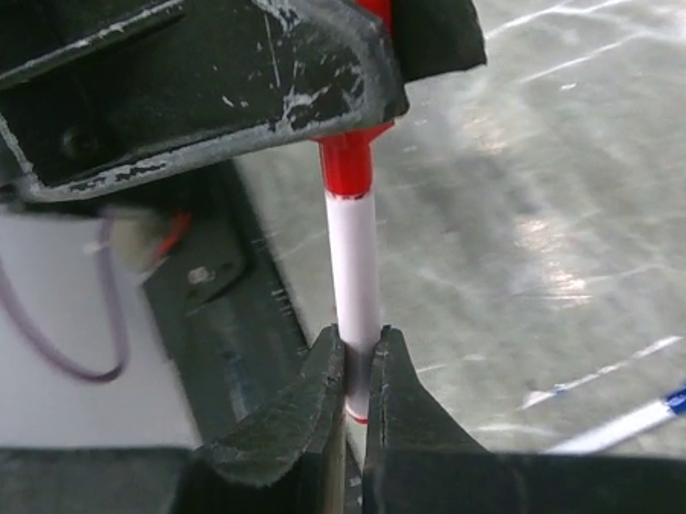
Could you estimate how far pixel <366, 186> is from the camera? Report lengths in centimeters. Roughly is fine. Looks like 12 cm.
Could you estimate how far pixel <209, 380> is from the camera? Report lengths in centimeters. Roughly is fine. Looks like 43 cm.
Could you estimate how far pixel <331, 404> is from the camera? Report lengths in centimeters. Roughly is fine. Looks like 9 cm.
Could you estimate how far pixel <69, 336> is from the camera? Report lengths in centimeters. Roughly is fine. Looks like 54 cm.
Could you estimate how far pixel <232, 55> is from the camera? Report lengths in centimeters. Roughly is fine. Looks like 9 cm.
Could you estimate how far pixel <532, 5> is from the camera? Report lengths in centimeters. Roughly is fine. Looks like 29 cm.
